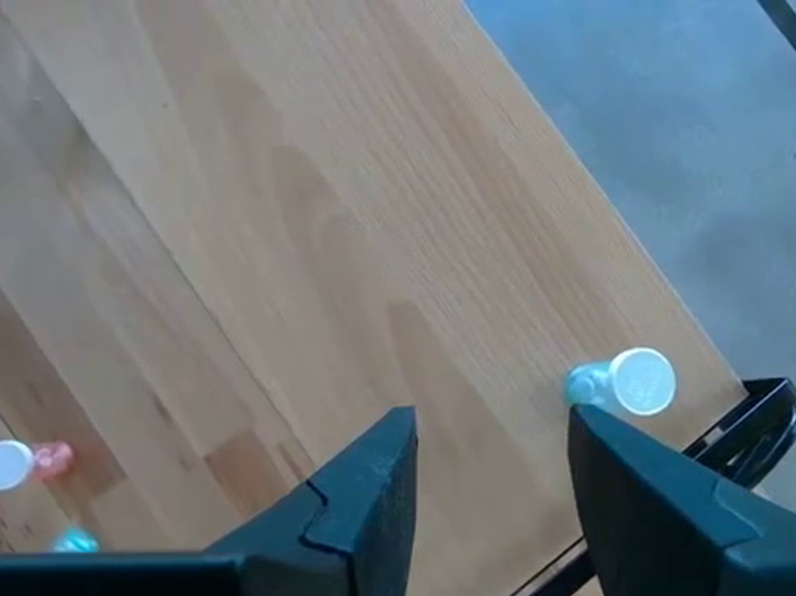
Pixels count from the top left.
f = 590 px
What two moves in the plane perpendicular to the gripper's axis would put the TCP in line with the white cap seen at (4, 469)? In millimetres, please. Left: 253 millimetres and down: 128 millimetres.
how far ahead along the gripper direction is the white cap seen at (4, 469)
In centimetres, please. 17.6 centimetres.
